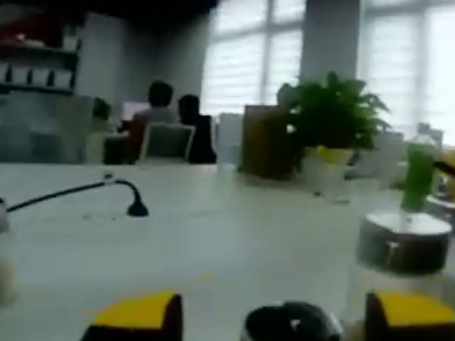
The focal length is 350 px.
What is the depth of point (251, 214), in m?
0.667
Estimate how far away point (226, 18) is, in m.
4.211
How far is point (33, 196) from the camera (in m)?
0.546
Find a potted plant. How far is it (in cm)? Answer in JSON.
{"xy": [330, 114], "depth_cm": 105.8}
